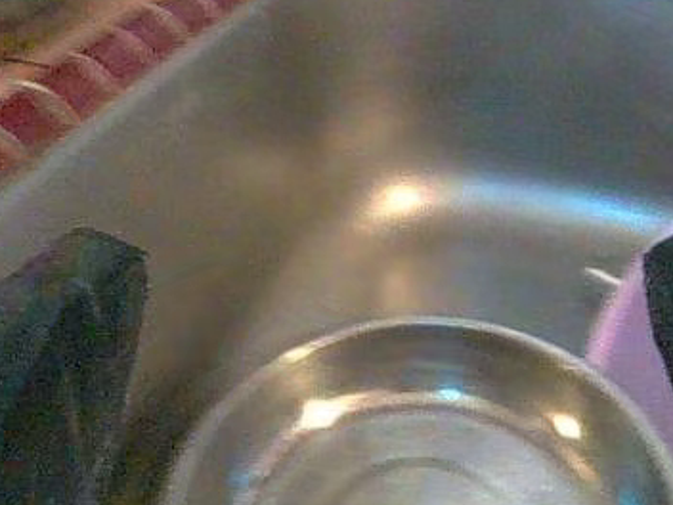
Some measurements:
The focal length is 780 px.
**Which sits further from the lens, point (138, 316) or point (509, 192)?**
point (509, 192)

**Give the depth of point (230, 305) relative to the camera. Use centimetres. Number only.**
29.9

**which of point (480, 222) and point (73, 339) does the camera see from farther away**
point (480, 222)

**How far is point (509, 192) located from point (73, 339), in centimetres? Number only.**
30.3

